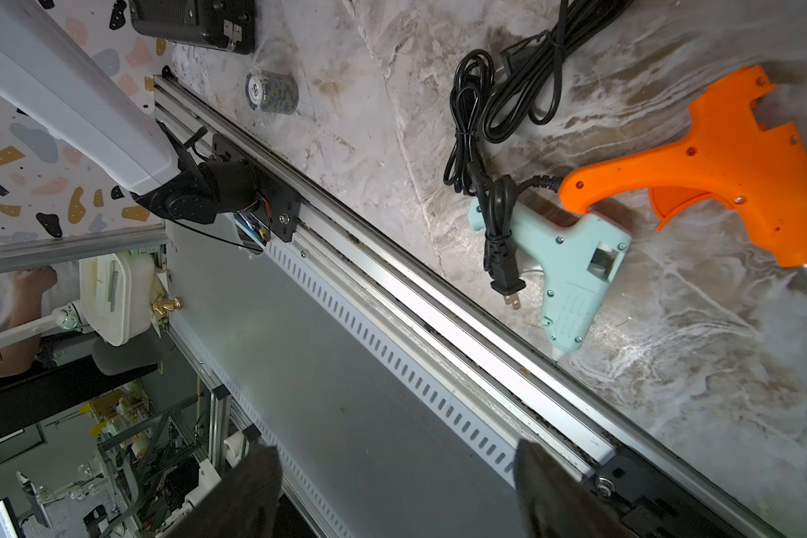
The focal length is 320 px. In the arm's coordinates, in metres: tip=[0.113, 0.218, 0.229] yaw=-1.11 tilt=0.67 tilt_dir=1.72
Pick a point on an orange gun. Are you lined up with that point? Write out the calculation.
Orange gun: pixel (734, 162)
Spot straight below the gripper: (553, 289)
Gap right in the image: about 0.080 m
Gap up in the image: about 0.083 m
Image right, in the arm's axes = (cos(yaw), sin(yaw)) = (cos(-1.11), sin(-1.11)) = (0.445, -0.896)
Image up, in the arm's axes = (-sin(yaw), cos(yaw)) = (0.896, 0.445)
Move = gap right * image right + gap up * image up = 0.080 * (0.445, -0.896) + 0.083 * (0.896, 0.445) = (0.110, -0.035) m
New position = tip + move = (0.113, 0.218) + (0.110, -0.035) = (0.223, 0.183) m
Length of the move = sqrt(0.110^2 + (-0.035)^2) = 0.115 m
Lined up (within 0.02 m)? 0.115 >= 0.02, so no
